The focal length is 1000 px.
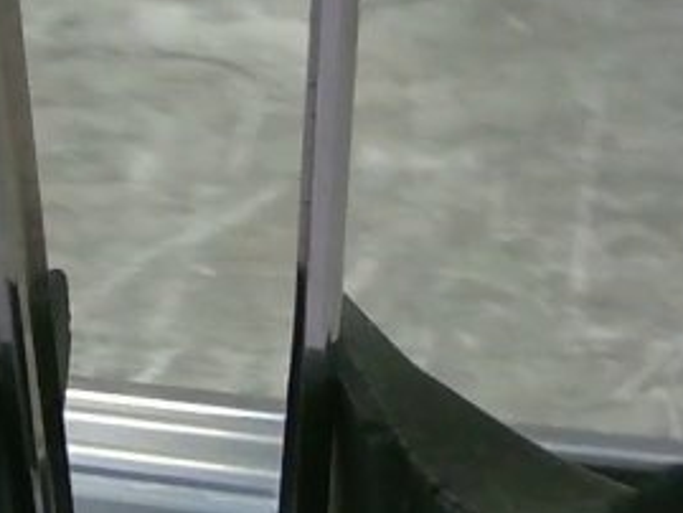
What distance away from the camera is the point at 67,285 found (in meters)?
0.338

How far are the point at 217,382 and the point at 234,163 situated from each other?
118 millimetres

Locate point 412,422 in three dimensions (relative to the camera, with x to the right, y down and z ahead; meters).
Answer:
(0.006, 0.015, 0.092)

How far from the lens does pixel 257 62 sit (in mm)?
252

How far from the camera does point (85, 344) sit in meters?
0.366

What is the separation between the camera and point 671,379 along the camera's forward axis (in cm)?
33.9

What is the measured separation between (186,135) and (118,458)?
205 millimetres

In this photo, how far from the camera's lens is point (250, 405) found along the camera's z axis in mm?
384

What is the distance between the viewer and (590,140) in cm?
26.2

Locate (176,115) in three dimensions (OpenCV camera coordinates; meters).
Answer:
(-0.045, -0.039, 0.270)

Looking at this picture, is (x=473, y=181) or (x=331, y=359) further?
(x=473, y=181)

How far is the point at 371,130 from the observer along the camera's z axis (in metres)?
0.267

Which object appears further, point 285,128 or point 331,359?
point 285,128

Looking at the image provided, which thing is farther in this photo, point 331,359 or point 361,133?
point 361,133

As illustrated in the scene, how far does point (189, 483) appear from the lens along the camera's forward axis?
439mm

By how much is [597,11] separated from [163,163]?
0.412 feet

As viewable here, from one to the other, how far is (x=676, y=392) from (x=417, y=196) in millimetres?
121

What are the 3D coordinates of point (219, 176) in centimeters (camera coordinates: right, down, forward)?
(-3.5, -2.3, 28.7)

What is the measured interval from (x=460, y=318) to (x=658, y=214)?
73 mm

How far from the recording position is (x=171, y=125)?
273 mm

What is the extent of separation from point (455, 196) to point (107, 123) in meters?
0.099
